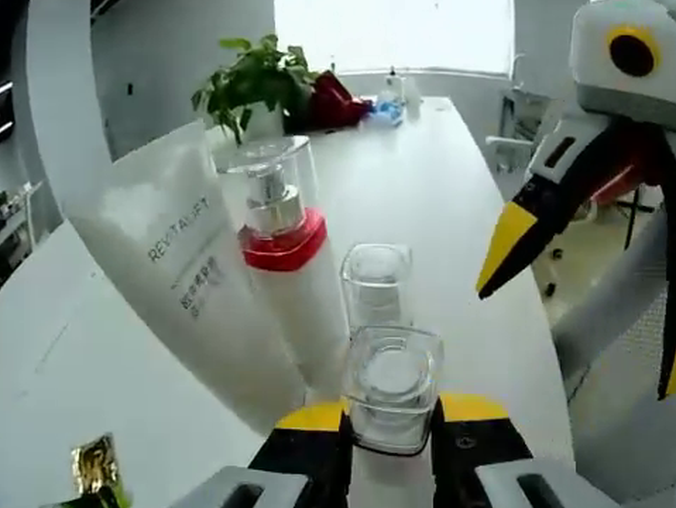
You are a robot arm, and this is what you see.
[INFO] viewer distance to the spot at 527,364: 18.8 cm
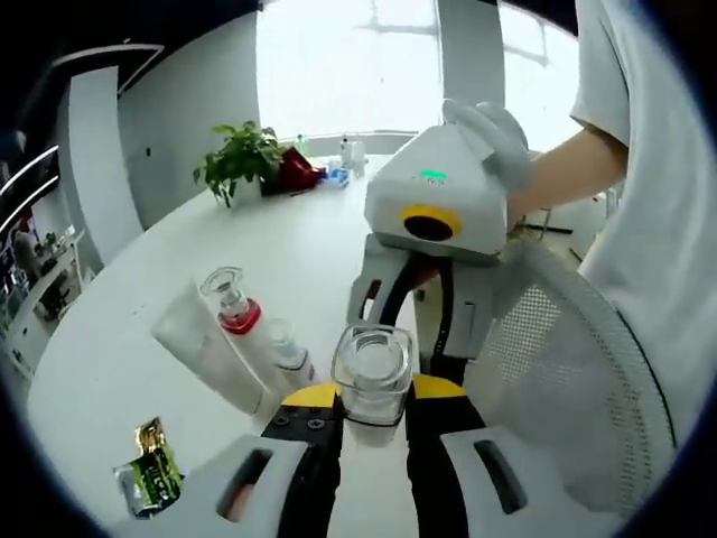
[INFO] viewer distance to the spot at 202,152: 198.9 cm
